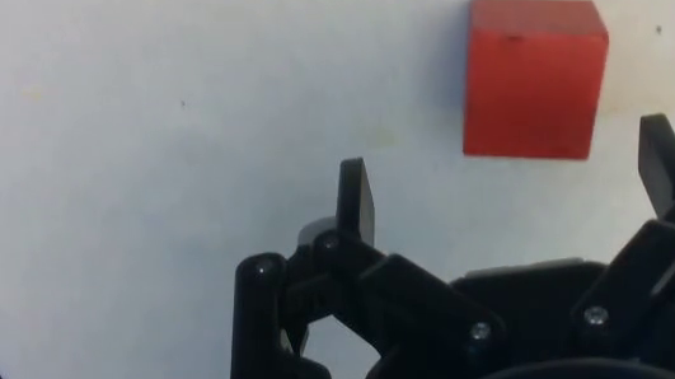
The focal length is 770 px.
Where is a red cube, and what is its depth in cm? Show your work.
Position in the image: (538, 50)
Edge pixels: (468, 74), (601, 81)
Size in the image = sqrt((601 - 468)**2 + (81 - 74)**2) = 133 px
Actual size ~ 4.8 cm
Distance from the camera = focal length * actual size / size in the image = 770 * 4.8 / 133 = 27.8 cm
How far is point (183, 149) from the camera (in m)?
0.360
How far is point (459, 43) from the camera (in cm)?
32.6
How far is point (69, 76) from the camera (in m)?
0.345
